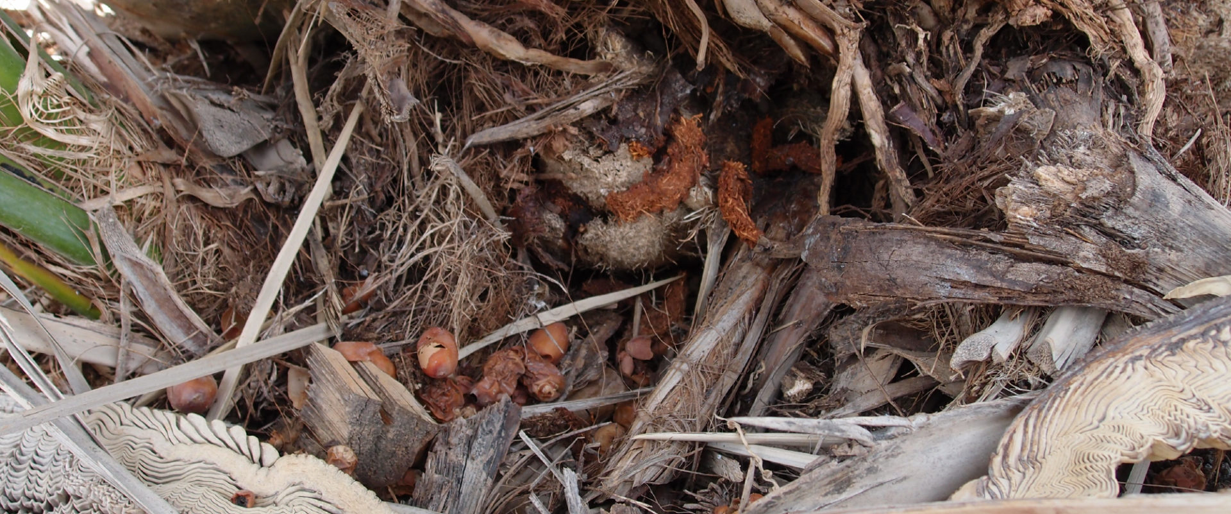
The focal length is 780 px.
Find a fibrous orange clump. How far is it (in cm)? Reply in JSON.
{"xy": [666, 174], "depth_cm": 54.0}
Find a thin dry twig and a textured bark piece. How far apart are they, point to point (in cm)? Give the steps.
Thin dry twig: at (284, 262), depth ≈ 52.0 cm
Textured bark piece: at (954, 267), depth ≈ 42.1 cm
Gap in the image plane ≈ 40.1 cm
Depth gap = 52.0 - 42.1 = 9.9 cm
Distance = √(gap in the image plane² + depth gap²) = √(40.1² + 9.9²) = 41.3 cm
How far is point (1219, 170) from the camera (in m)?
0.468
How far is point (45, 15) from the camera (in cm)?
52.5
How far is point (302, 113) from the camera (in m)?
0.550
